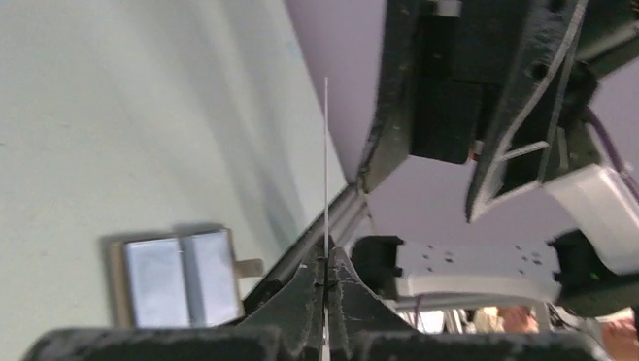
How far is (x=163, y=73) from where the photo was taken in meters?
0.462

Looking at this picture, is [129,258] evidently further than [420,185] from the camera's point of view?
No

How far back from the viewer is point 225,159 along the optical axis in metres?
0.523

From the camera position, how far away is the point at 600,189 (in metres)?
0.354

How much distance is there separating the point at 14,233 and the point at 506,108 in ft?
1.084

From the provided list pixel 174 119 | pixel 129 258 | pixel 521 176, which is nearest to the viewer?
pixel 521 176

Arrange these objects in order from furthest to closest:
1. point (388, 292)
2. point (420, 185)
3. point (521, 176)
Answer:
point (420, 185) > point (388, 292) > point (521, 176)

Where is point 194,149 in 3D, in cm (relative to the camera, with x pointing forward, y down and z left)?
(47.8, -3.4, 14.0)

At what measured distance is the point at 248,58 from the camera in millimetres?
617

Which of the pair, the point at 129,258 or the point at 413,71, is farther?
the point at 129,258

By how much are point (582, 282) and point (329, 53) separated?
572 millimetres

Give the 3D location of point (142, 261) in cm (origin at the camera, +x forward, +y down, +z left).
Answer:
(38.0, 7.4, 16.0)

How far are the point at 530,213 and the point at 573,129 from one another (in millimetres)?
524

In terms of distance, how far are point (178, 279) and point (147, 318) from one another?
0.050 m

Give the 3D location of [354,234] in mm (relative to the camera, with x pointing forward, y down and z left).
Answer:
(818, 107, -70)

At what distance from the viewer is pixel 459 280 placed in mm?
503

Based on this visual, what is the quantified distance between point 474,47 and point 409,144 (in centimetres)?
6.6

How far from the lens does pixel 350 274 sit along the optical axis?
110mm

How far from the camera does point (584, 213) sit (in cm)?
38.2

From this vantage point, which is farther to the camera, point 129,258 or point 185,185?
point 185,185

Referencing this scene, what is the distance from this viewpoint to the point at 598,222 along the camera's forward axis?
389 mm

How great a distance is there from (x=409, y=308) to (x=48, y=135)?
0.594m

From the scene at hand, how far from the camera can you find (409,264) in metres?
0.528
